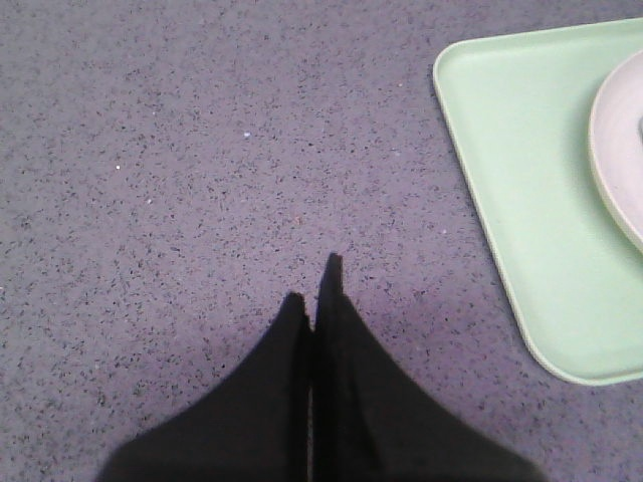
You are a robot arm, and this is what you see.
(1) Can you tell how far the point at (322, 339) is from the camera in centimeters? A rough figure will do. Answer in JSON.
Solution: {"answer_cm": 11}
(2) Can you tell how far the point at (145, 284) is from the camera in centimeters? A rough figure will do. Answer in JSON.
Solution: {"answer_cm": 32}
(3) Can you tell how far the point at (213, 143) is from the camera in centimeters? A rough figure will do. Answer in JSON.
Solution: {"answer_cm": 37}
